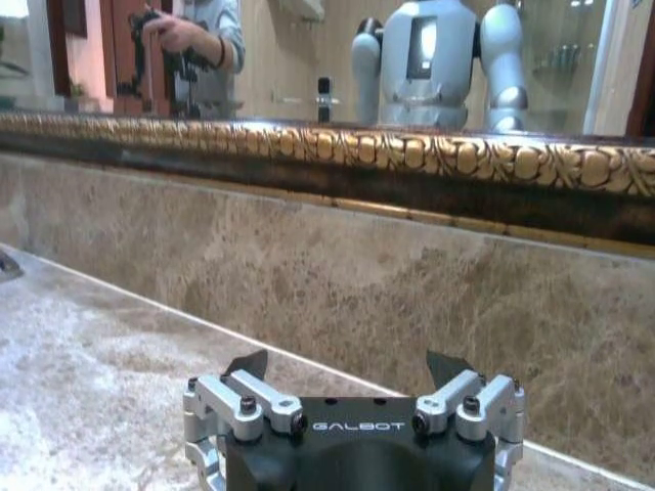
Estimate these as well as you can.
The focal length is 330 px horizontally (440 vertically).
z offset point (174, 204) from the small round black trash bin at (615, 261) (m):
Small round black trash bin not found.
point (637, 332) depth value (m):
0.228
point (184, 240) depth estimate (m):
0.400
